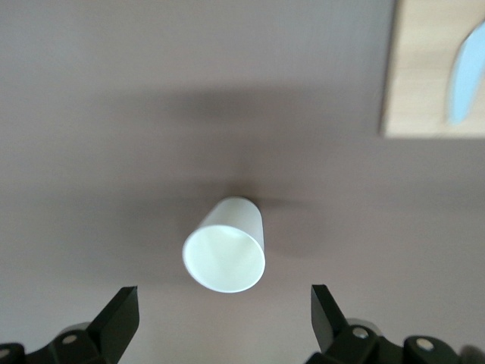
Q: How far across, left or right, is the nearer-at-hand white cup from the jaws?
A: 13 millimeters to the left
Q: Project the fingertip-to-nearer-at-hand white cup vector onto the approach axis: how long is it?
A: 136 millimeters
